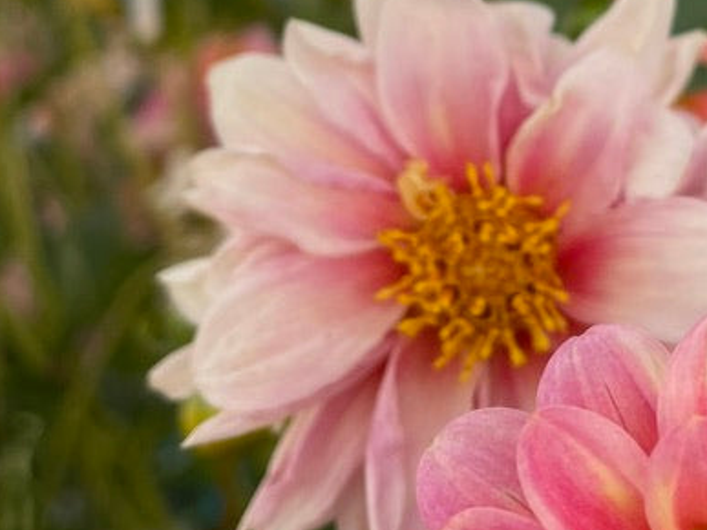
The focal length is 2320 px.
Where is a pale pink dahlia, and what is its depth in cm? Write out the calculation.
Position in the image: (441, 233)
Edges: (194, 435), (698, 35)
Apparent span = sqrt((698 - 194)^2 + (435 - 35)^2) = 643 px
Physical span ≈ 9.4 cm
Distance from the camera = focal length * physical span / apparent span = 2320 * 9.4 / 643 = 33.9 cm
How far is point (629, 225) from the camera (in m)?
0.336
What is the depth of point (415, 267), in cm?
34.0
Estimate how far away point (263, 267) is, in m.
0.334
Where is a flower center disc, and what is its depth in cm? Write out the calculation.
Position in the image: (475, 267)
Edges: (415, 163), (527, 362)
Apparent span = sqrt((527 - 415)^2 + (362 - 163)^2) = 228 px
Physical span ≈ 3.3 cm
Distance from the camera = focal length * physical span / apparent span = 2320 * 3.3 / 228 = 33.6 cm
